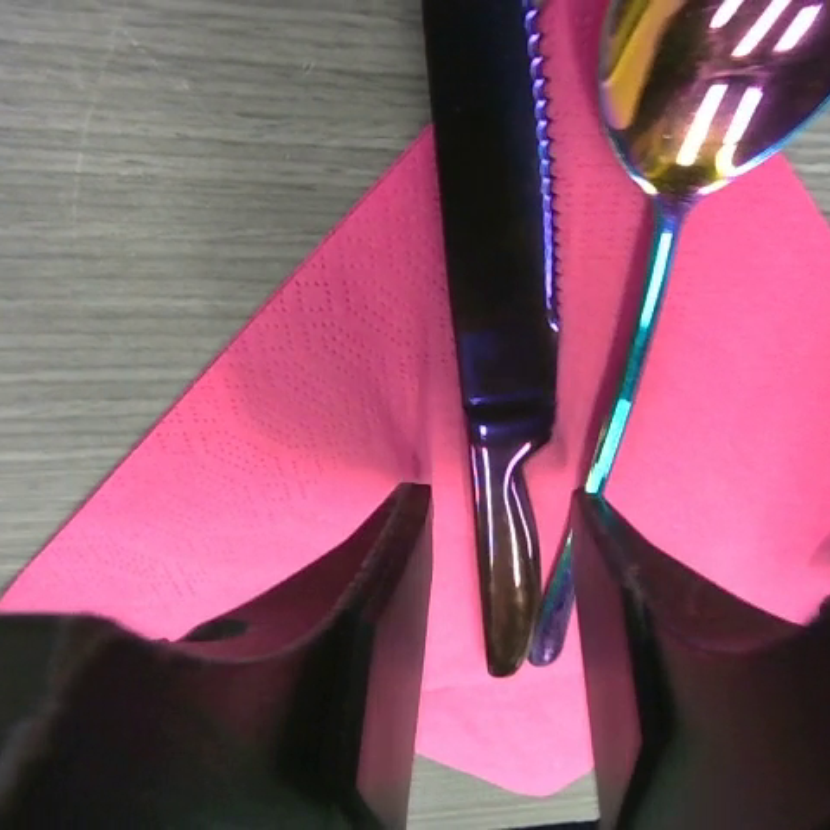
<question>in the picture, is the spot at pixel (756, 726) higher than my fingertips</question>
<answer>No</answer>
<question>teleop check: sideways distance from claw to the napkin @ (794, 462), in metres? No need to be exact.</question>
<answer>Right by 0.07 metres</answer>
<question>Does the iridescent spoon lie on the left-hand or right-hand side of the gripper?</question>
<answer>Right</answer>
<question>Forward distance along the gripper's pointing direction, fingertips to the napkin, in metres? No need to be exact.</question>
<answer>0.02 metres</answer>
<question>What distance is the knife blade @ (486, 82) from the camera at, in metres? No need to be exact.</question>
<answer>0.10 metres</answer>
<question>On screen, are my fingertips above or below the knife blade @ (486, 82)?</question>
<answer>Below</answer>
